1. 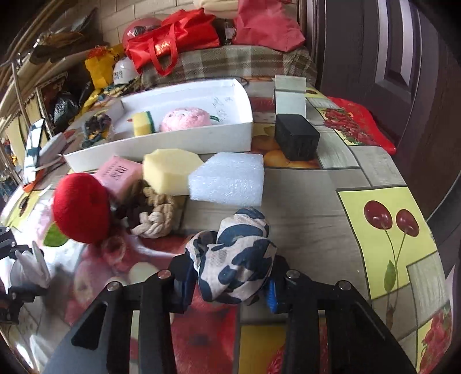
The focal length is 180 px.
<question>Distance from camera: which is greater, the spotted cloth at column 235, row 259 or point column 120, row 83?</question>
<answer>point column 120, row 83</answer>
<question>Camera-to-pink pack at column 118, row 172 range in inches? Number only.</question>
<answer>6.5</answer>
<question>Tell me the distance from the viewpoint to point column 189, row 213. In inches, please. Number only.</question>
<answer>6.3</answer>
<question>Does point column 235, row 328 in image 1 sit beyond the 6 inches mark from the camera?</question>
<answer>no</answer>
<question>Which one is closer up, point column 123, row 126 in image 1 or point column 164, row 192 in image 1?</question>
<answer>point column 164, row 192 in image 1</answer>
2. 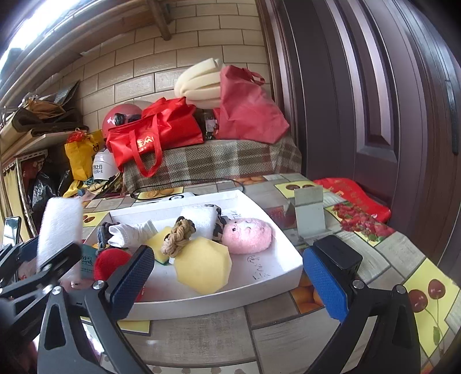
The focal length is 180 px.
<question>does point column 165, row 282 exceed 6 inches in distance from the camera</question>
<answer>yes</answer>
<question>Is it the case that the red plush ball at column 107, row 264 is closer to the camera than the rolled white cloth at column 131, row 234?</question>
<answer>yes</answer>
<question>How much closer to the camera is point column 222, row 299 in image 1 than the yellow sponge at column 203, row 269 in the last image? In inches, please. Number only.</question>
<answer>4.1</answer>
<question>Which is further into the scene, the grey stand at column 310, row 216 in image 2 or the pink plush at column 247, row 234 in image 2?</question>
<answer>grey stand</answer>
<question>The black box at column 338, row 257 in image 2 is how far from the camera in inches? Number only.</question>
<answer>6.7</answer>
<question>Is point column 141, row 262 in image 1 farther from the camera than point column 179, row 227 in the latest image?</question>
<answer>no</answer>
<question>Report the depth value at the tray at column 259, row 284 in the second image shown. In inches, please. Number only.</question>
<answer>6.1</answer>
